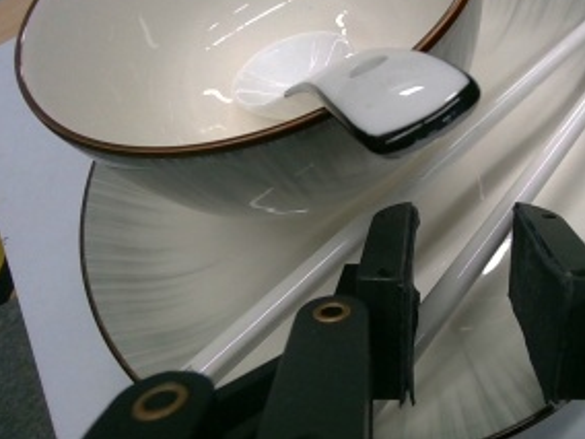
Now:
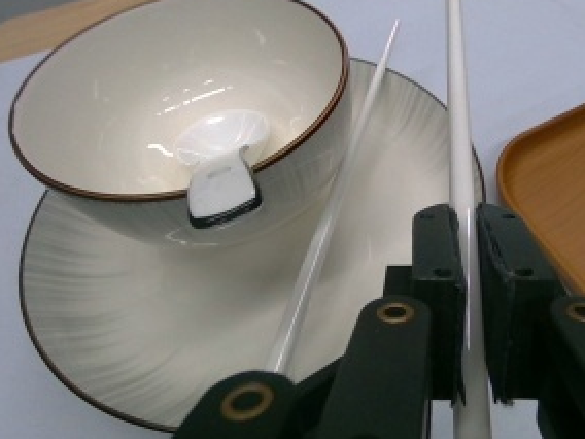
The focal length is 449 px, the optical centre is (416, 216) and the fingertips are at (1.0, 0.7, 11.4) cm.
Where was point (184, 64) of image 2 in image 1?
out of view
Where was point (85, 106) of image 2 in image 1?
[111, 42]
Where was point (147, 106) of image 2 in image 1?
[191, 38]
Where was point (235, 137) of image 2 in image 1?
[308, 68]
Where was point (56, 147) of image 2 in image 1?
[81, 96]
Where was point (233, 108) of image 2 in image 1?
[301, 30]
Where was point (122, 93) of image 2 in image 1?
[155, 23]
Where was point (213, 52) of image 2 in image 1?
out of view
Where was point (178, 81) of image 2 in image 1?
out of view
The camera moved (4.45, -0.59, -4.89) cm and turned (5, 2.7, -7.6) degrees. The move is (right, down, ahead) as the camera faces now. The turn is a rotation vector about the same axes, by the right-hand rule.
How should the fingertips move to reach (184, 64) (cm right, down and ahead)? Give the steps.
Same point in image 1: out of view, so can't triangulate
Depth by eye ~ 19.2 cm
Right of the camera = (x - centre x) * depth / focal length = (184 - 416) * 19.2 / 449 = -9.9 cm
Down from the camera = (y - centre y) * depth / focal length = (64 - 216) * 19.2 / 449 = -6.5 cm
From the fingertips = (right, down, depth) - fingertips = (-9.9, -6.5, 19.2) - (1.0, 0.7, 11.4) = (-10.9, -7.2, 7.8) cm
Between the fingers? no
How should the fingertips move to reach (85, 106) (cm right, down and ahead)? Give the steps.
Same point in image 1: (111, 42)
Lens distortion: small
With the camera's turn undone = (111, 42) rotated by (-5, -2.7, 7.6) degrees = (114, 41)
Disparity in y = 41 - 106 = -65 px
Pixels from centre = 41 - 216 = -175 px
Depth = (focal length * move down - pixels from centre * move ahead) / disparity = (449 * (-0.59) - (-175) * (-4.89)) / (-65) = (-264.91 - 855.75) / (-65) = -1120.66 / (-65) = 17.2 cm
Right of the camera = (x - centre x) * depth / focal length = (85 - 416) * 17.2 / 449 = -12.7 cm
Down from the camera = (y - centre y) * depth / focal length = (106 - 216) * 17.2 / 449 = -4.2 cm
From the fingertips = (right, down, depth) - fingertips = (-12.7, -4.2, 17.2) - (1.0, 0.7, 11.4) = (-13.7, -4.9, 5.8) cm
Between the fingers? no
